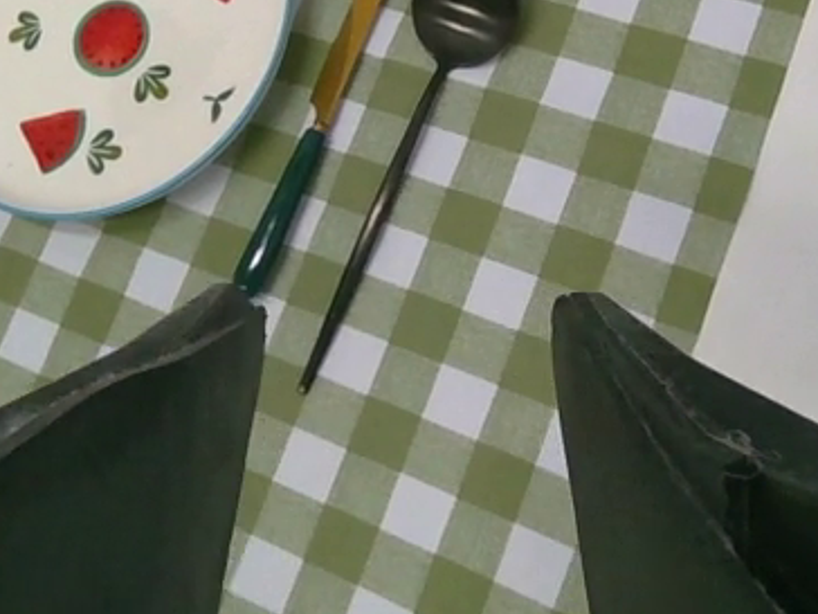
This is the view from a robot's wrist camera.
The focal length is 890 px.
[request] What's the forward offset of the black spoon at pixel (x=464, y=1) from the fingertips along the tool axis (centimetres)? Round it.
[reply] 23 cm or so.
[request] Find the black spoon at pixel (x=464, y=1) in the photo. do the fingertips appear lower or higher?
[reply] In the photo, the fingertips appear lower than the black spoon at pixel (x=464, y=1).
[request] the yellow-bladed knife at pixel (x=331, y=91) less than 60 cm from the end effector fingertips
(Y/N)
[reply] Y
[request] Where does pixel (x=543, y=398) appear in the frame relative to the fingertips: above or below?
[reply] Pixel (x=543, y=398) appears below the fingertips in the frame.
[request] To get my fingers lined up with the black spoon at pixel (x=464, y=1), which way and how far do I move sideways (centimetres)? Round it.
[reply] For the black spoon at pixel (x=464, y=1): 2 cm to the right.
